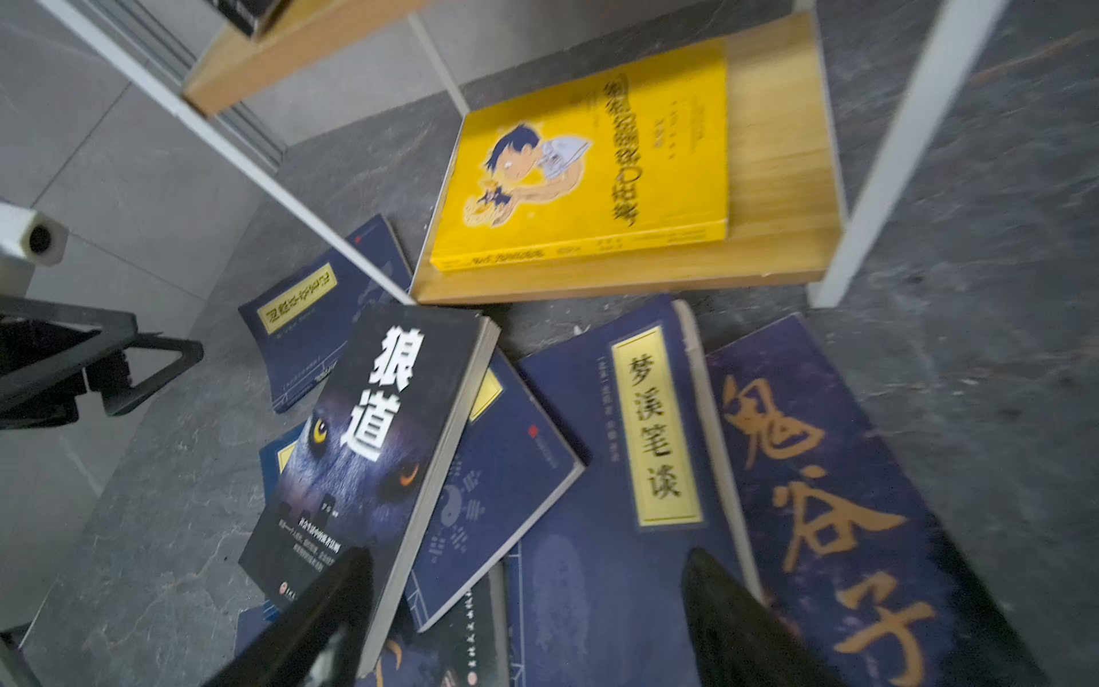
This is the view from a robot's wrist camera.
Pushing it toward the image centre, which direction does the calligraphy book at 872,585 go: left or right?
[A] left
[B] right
A
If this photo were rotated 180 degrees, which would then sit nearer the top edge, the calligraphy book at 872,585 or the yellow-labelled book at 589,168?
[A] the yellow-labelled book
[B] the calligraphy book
B
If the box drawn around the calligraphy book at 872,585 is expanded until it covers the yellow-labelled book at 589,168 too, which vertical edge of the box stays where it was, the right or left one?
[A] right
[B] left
A
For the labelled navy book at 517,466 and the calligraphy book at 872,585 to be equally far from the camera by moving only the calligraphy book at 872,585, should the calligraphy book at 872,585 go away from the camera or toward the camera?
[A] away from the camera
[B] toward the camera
A
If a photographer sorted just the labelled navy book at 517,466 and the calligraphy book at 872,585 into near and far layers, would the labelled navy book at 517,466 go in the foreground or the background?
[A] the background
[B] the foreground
A
